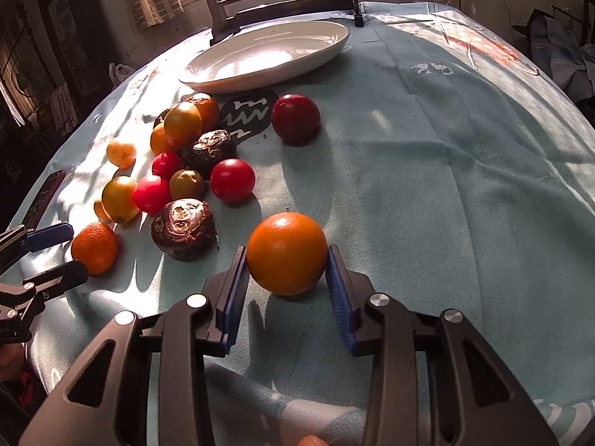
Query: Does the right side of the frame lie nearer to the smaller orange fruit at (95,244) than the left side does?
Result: No
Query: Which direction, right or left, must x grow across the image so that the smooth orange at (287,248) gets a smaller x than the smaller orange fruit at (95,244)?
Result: Left
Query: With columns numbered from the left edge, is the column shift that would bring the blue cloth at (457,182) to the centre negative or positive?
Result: Negative
